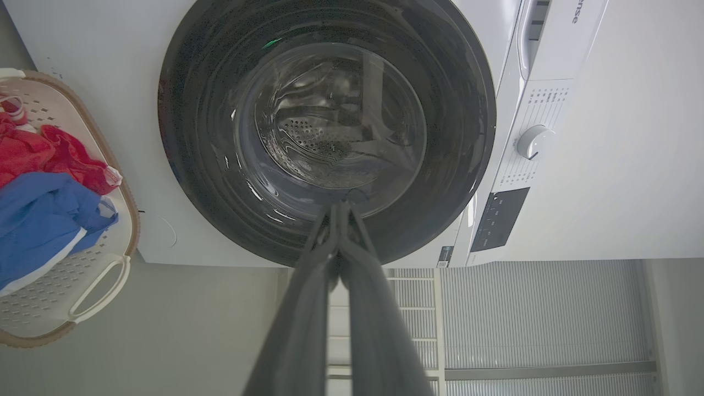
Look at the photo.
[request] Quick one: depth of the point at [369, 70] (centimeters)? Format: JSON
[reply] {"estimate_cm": 40.2}
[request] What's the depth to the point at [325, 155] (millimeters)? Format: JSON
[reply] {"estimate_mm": 509}
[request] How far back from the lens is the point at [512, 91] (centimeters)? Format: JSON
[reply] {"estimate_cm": 39.8}
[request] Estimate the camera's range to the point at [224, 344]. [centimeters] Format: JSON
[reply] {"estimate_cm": 106.0}
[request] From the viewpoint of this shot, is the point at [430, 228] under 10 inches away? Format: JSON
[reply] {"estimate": false}
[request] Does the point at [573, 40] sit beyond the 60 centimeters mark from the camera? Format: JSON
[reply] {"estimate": false}
